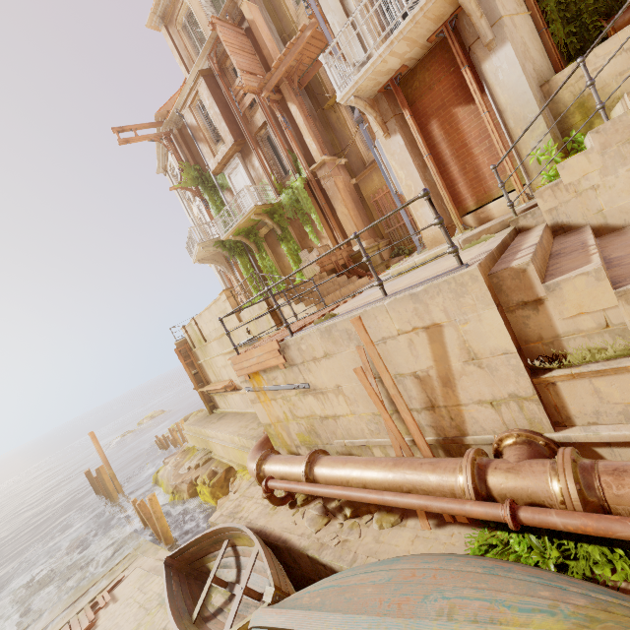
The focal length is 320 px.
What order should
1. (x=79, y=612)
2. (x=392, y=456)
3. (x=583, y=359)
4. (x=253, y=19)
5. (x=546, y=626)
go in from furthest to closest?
(x=253, y=19) > (x=79, y=612) > (x=392, y=456) > (x=583, y=359) > (x=546, y=626)

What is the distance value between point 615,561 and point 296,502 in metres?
5.18

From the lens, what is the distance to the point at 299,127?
14516mm

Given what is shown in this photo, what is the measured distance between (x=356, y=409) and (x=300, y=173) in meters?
13.4

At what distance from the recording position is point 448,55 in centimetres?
746

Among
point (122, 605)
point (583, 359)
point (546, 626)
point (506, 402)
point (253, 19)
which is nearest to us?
point (546, 626)

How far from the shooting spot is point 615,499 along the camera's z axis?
268 cm

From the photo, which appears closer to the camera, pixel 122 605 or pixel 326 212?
pixel 122 605

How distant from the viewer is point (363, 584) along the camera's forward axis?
11.1ft

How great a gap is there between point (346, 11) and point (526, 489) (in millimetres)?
11226

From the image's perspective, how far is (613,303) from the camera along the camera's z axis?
2934 millimetres

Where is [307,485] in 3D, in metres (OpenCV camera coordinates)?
(-0.12, 2.75, 5.07)

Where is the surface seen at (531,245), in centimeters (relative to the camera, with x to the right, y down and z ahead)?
(268, -86, 391)

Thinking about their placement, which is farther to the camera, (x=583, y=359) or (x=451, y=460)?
(x=451, y=460)

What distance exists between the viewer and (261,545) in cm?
538

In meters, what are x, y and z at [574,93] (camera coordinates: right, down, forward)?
(5.15, -4.40, 6.25)

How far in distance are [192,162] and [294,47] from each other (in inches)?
389

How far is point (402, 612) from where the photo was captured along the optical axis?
287 centimetres

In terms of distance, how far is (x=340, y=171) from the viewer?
15172mm

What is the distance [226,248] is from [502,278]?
1882 cm

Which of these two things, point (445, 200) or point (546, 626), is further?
point (445, 200)

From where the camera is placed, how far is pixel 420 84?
8.03 m

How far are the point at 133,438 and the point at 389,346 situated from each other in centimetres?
5813
